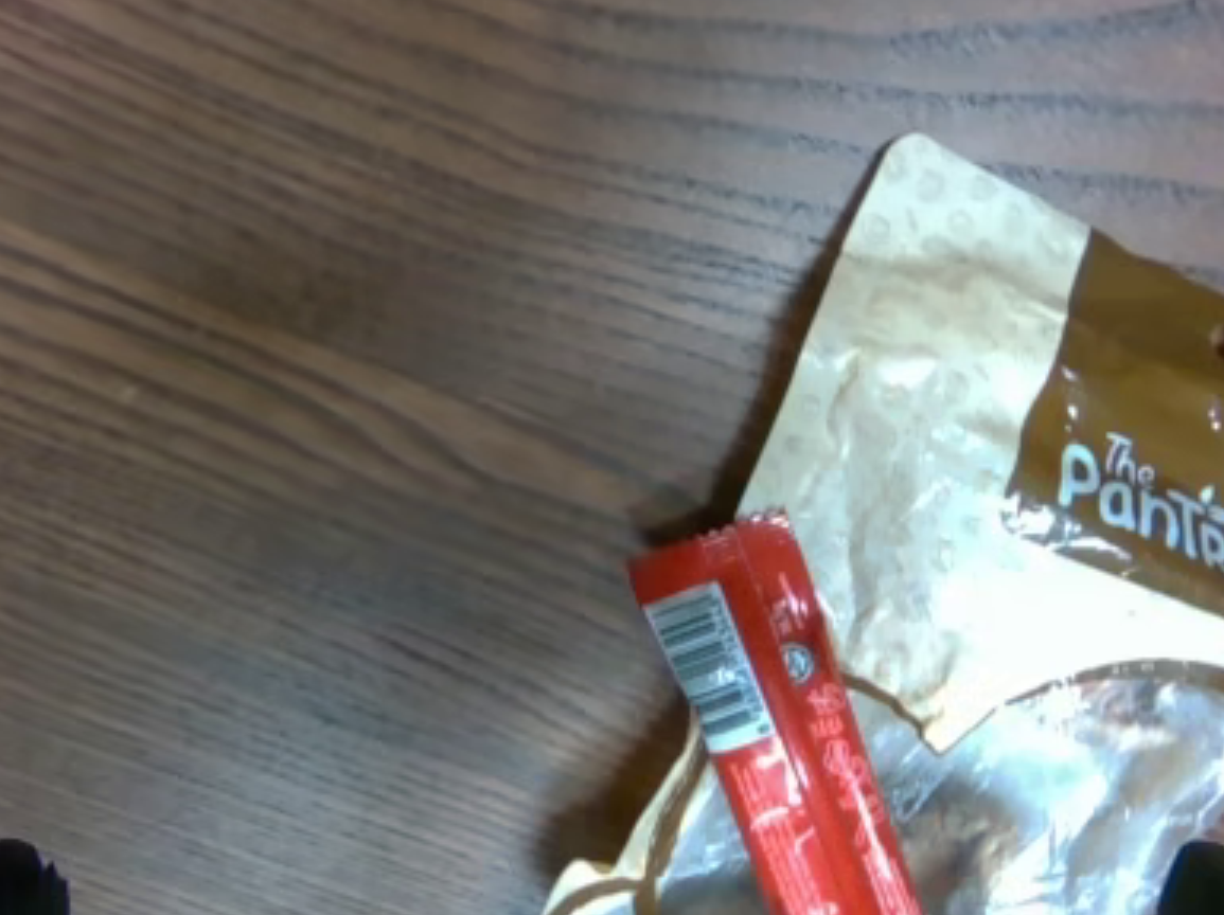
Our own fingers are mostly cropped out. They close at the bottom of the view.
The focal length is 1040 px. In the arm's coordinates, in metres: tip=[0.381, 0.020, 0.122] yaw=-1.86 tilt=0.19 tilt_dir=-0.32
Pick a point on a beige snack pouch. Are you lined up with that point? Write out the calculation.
Beige snack pouch: pixel (1146, 516)
Spot straight below the gripper: (582, 539)
Offset right in the picture ≈ 0.105 m
Offset up in the picture ≈ 0.012 m
Picture right, in the arm's axes = (cos(yaw), sin(yaw)) = (cos(-1.86), sin(-1.86)) = (-0.285, -0.958)
Picture up, in the arm's axes = (-sin(yaw), cos(yaw)) = (0.958, -0.285)
Move = offset right × picture right + offset up × picture up = 0.105 × (-0.285, -0.958) + 0.012 × (0.958, -0.285) = (-0.018, -0.104) m
Target = tip + move = (0.381, 0.020) + (-0.018, -0.104) = (0.363, -0.084) m
Length of the move = √((-0.018)² + (-0.104)²) = 0.106 m
Lined up (within 0.02 m)? 0.106 ≥ 0.02, so no
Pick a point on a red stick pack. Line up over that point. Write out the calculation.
Red stick pack: pixel (723, 586)
Spot straight below the gripper: (582, 539)
Offset right in the picture ≈ 0.027 m
Offset up in the picture ≈ -0.004 m
Picture right, in the arm's axes = (cos(yaw), sin(yaw)) = (cos(-1.86), sin(-1.86)) = (-0.285, -0.958)
Picture up, in the arm's axes = (-sin(yaw), cos(yaw)) = (0.958, -0.285)
Move = offset right × picture right + offset up × picture up = 0.027 × (-0.285, -0.958) + (-0.004) × (0.958, -0.285) = (-0.012, -0.025) m
Target = tip + move = (0.381, 0.020) + (-0.012, -0.025) = (0.369, -0.005) m
Length of the move = √((-0.012)² + (-0.025)²) = 0.028 m
Lined up before the move (within 0.02 m)? 0.028 ≥ 0.02, so no
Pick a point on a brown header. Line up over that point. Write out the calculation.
Brown header: pixel (1196, 427)
Spot straight below the gripper: (582, 539)
Offset right in the picture ≈ 0.116 m
Offset up in the picture ≈ 0.028 m
Picture right, in the arm's axes = (cos(yaw), sin(yaw)) = (cos(-1.86), sin(-1.86)) = (-0.285, -0.958)
Picture up, in the arm's axes = (-sin(yaw), cos(yaw)) = (0.958, -0.285)
Move = offset right × picture right + offset up × picture up = 0.116 × (-0.285, -0.958) + 0.028 × (0.958, -0.285) = (-0.006, -0.119) m
Target = tip + move = (0.381, 0.020) + (-0.006, -0.119) = (0.375, -0.099) m
Length of the move = √((-0.006)² + (-0.119)²) = 0.119 m
Lined up before the move (within 0.02 m)? 0.119 ≥ 0.02, so no
